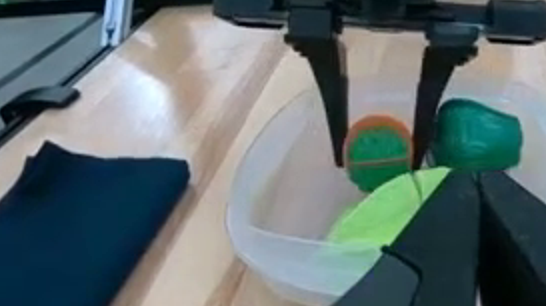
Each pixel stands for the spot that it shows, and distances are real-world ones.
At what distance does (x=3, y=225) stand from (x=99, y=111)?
171 mm

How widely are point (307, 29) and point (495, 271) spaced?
0.936 feet

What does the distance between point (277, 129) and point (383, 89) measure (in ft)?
0.451

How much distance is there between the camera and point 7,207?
452 mm

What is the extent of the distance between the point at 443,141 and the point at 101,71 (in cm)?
40.9

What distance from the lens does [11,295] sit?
0.377 metres

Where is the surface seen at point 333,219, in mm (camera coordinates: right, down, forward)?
(37, 39, 390)

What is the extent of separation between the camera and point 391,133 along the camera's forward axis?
1.129ft

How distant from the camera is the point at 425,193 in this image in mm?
320

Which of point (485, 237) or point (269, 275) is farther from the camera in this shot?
point (269, 275)

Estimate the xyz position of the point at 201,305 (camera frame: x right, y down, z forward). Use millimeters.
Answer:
(-34, 77, 357)

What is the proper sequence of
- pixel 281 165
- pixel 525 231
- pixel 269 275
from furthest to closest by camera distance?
pixel 281 165 → pixel 269 275 → pixel 525 231

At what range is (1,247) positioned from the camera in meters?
0.416

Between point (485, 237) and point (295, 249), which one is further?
point (295, 249)

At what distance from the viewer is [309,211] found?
401mm

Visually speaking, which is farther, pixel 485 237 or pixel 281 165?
pixel 281 165

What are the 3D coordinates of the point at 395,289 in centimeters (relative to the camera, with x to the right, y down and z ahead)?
(1.2, 1.3, 6.5)

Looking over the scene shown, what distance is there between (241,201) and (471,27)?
0.518 ft

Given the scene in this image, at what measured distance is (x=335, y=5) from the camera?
35.4cm

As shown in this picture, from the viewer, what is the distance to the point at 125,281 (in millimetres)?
385

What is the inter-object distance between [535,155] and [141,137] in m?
0.303

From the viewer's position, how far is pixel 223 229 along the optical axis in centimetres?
40.8

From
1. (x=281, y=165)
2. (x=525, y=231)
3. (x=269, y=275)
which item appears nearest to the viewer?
(x=525, y=231)
